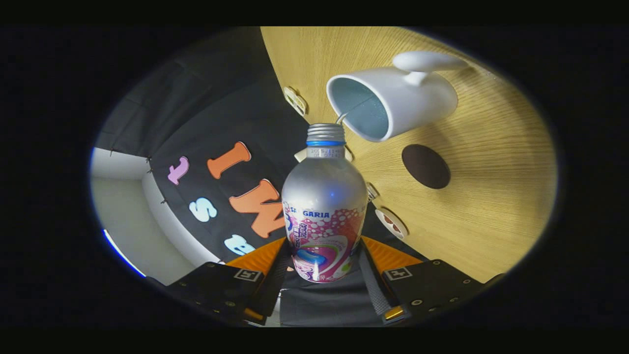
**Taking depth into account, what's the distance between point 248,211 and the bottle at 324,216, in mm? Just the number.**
719

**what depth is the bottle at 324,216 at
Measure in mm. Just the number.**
94

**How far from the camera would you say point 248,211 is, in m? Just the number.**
0.715

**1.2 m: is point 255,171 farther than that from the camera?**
No

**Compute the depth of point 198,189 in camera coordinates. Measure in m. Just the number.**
0.658

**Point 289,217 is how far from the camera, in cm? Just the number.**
10.7

